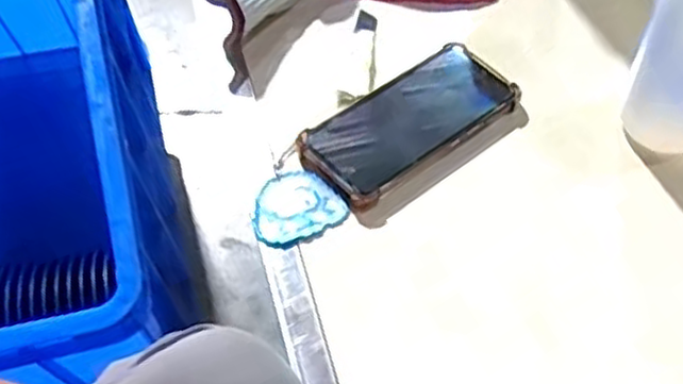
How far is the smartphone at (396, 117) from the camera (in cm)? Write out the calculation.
Edge pixels: (322, 178), (490, 67)
True size across the line of sight ~ 14.7 cm
Apparent size = sqrt((490 - 322)**2 + (178 - 67)**2) = 201 px
Focal length ~ 760 px
Distance from the camera = focal length * true size / apparent size = 760 * 14.7 / 201 = 55.6 cm
